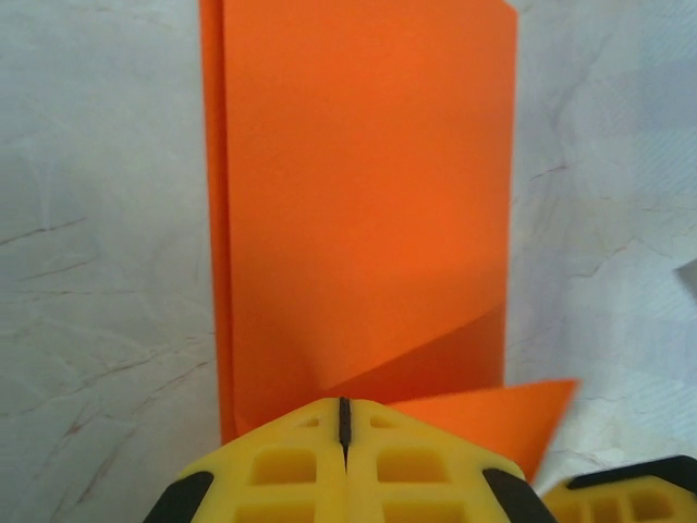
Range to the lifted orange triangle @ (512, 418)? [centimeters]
13.4 cm.

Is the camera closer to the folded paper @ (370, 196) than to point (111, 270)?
No.

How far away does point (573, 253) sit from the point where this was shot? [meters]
0.174 m.

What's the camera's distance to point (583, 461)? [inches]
7.7 in.

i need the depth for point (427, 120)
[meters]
0.116 m.

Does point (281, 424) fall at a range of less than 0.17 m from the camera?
Yes.

